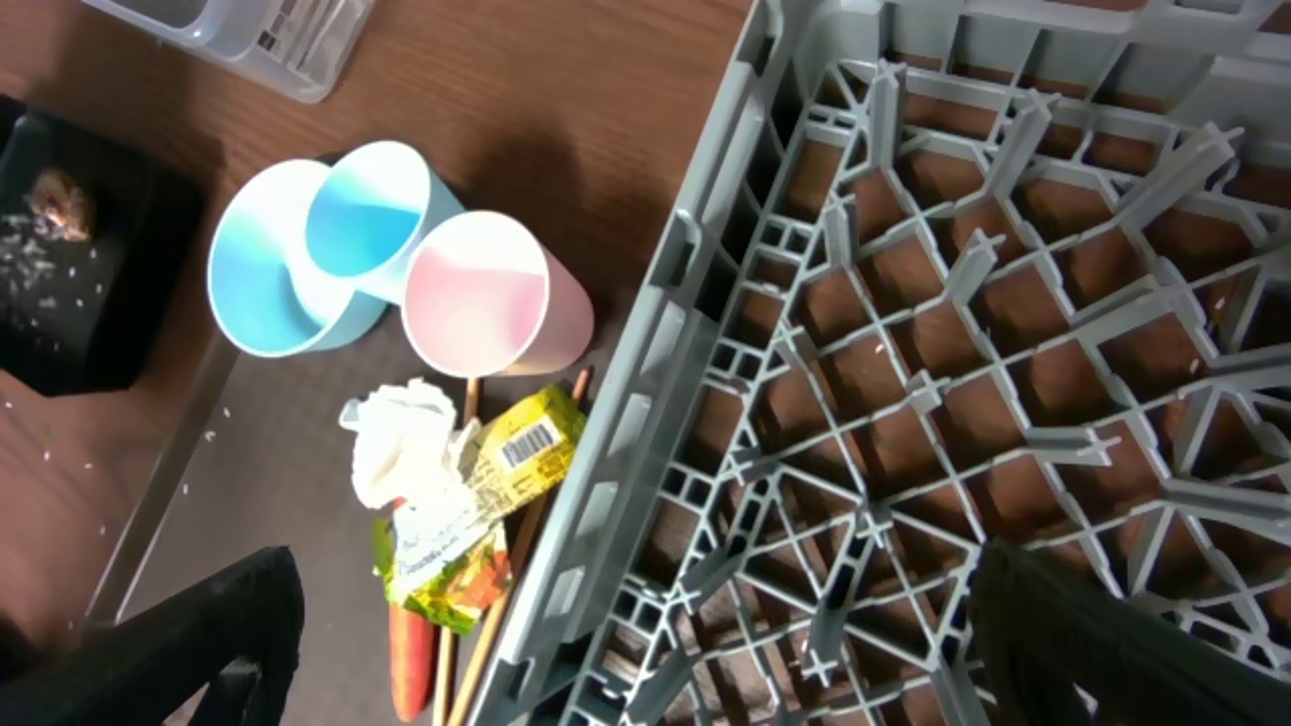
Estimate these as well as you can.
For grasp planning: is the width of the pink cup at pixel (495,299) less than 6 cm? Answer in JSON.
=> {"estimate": false}
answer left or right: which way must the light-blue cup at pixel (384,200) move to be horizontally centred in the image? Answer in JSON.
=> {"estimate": "right"}
